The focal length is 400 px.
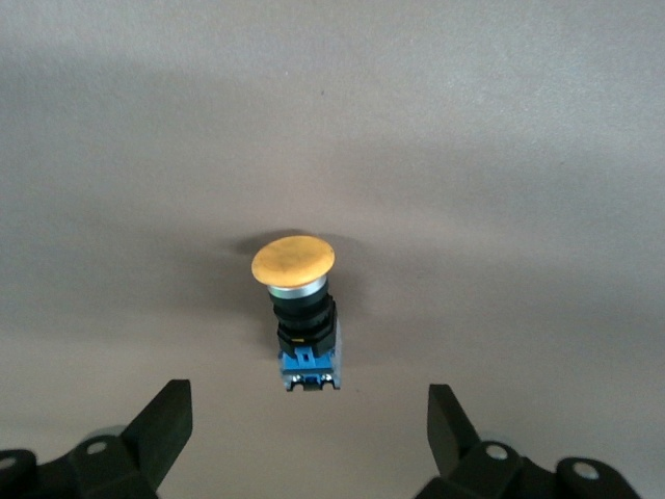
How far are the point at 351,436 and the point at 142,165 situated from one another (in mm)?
208

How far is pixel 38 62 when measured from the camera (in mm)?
178

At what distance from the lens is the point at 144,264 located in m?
0.215

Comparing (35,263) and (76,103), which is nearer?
(76,103)

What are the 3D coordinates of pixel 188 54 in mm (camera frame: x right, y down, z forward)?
(-66, -90, 180)

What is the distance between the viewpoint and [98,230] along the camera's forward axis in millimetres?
207

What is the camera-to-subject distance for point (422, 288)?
22.9cm

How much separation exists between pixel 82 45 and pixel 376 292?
0.604 ft

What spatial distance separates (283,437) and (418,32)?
0.247 m

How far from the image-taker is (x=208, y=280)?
221 mm

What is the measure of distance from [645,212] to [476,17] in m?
0.142

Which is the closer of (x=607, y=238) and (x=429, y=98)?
(x=429, y=98)

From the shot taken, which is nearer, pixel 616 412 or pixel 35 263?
pixel 35 263

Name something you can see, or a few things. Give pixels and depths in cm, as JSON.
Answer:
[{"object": "button", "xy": [299, 313], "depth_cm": 19.0}, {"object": "brown desk", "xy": [499, 156], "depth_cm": 20.4}]

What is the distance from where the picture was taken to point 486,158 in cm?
20.4

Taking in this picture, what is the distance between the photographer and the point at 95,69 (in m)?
0.180

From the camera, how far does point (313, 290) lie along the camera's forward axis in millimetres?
183

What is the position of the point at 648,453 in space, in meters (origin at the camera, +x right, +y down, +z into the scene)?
(0.225, 0.144, 0.288)
